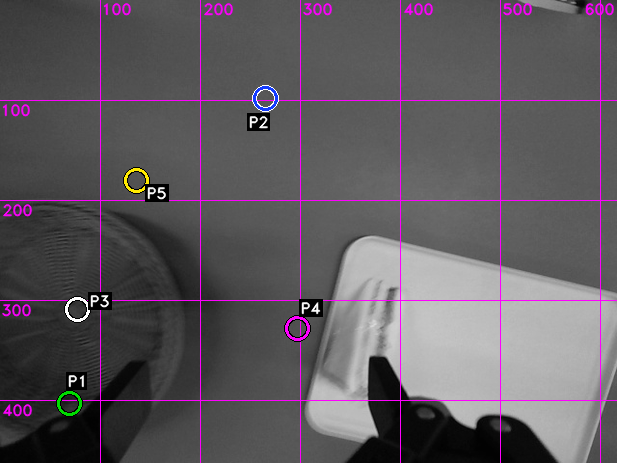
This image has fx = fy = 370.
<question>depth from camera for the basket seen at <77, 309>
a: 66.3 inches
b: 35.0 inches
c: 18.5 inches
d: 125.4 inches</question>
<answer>c</answer>
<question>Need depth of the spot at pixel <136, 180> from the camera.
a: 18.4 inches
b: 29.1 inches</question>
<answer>a</answer>
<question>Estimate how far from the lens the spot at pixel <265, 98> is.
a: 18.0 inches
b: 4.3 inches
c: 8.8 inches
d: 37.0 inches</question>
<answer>a</answer>
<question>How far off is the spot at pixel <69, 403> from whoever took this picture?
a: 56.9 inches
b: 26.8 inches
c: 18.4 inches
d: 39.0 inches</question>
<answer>c</answer>
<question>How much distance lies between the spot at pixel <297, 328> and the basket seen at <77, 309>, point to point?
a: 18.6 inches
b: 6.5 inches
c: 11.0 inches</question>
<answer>c</answer>
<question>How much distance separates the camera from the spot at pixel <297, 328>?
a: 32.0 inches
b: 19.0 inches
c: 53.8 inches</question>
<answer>b</answer>
